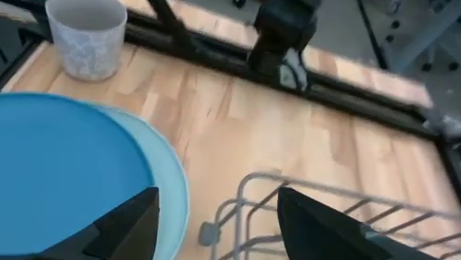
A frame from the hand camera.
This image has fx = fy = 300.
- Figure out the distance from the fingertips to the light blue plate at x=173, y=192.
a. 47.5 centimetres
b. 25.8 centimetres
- b
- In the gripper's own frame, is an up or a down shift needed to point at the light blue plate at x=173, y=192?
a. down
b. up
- a
